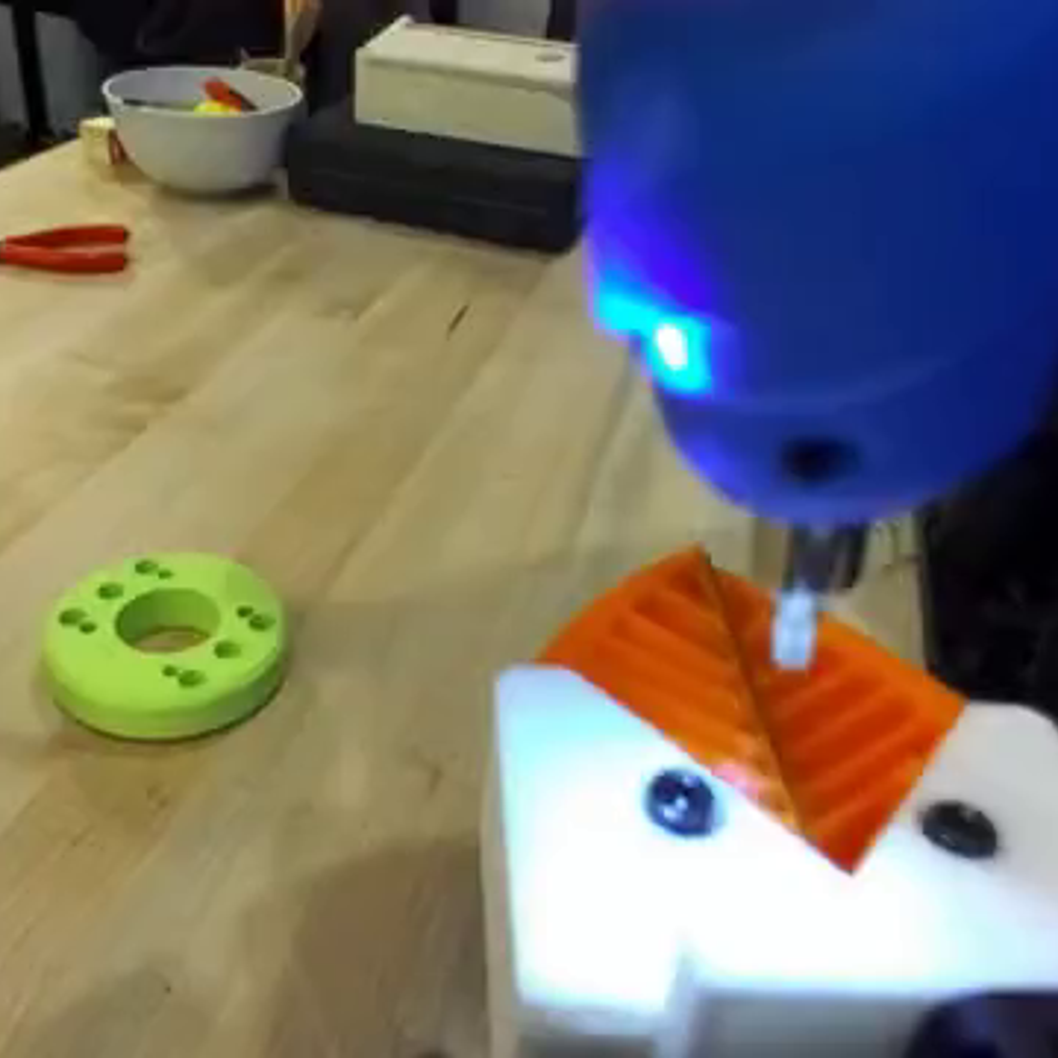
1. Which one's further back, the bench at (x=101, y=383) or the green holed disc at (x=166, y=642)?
bench
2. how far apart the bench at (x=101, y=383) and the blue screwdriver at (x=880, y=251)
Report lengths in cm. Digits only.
56
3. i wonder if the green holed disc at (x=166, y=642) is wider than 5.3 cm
Yes.
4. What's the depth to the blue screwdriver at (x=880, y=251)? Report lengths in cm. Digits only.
7
